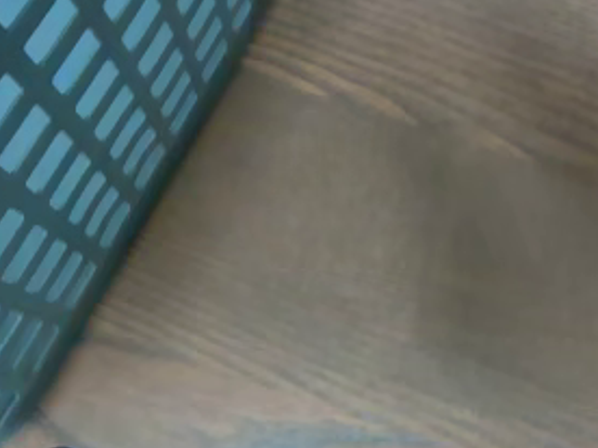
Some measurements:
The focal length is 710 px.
[request] Tell me the distance between point <126, 48> and point <113, 418>. [millimeters]
[reply] approximately 205mm
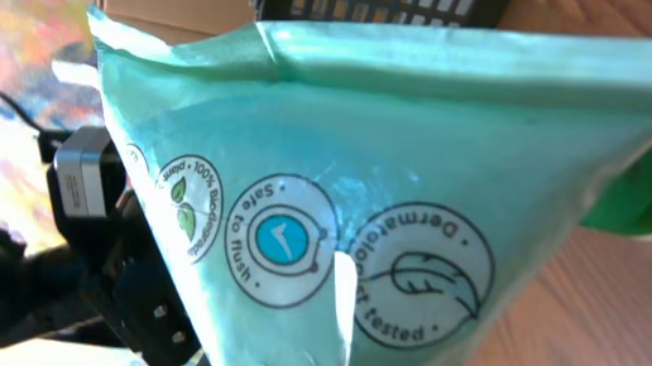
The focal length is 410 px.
[request] Tell me the distance between point <234, 337> and point <139, 15>. [millimeters]
[reply] approximately 927mm
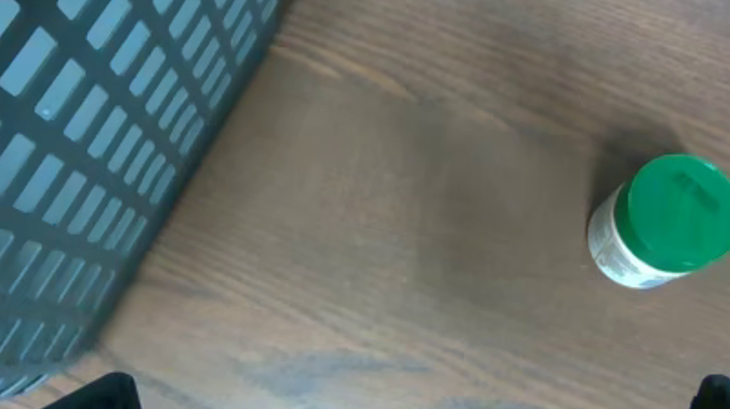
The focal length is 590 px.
[request] Tell me the distance between point <201, 219> and point <133, 171>. [millimeters]
[reply] approximately 95mm
